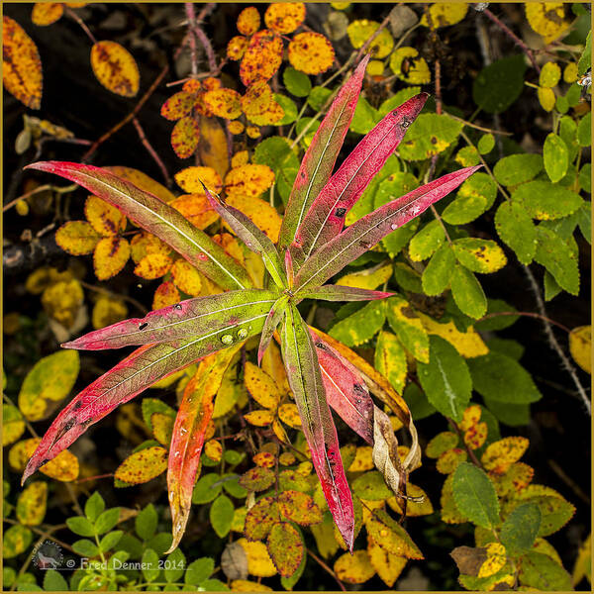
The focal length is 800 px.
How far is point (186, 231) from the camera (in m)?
0.291
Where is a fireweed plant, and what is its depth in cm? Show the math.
Location: (264, 310)
Edge pixels: (23, 480), (419, 96)
Span in the image = sqrt((419 - 23)^2 + (480 - 96)^2) = 552 px
Physical span ≈ 19.4 cm
Distance from the camera = focal length * physical span / span in the image = 800 * 19.4 / 552 = 28.1 cm
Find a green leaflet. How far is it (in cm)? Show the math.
Location: (445, 378)
Edge pixels: (434, 336), (456, 421)
Span in the image = sqrt((456 - 434)^2 + (421 - 336)^2) = 88 px
Physical span ≈ 3.6 cm
Distance from the camera = focal length * physical span / span in the image = 800 * 3.6 / 88 = 32.7 cm
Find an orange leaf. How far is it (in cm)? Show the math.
Location: (261, 57)
Edge pixels: (247, 85), (274, 33)
Span in the image = sqrt((274 - 247)^2 + (85 - 33)^2) = 59 px
Physical span ≈ 2.4 cm
Distance from the camera = focal length * physical span / span in the image = 800 * 2.4 / 59 = 32.5 cm
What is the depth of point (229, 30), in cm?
41.0
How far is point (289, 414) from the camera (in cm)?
32.0
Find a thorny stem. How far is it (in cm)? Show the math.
Location: (554, 341)
Edge pixels: (523, 265), (590, 414)
Span in the image = sqrt((590 - 523)^2 + (414 - 265)^2) = 163 px
Physical span ≈ 7.4 cm
Distance from the camera = focal length * physical span / span in the image = 800 * 7.4 / 163 = 36.3 cm
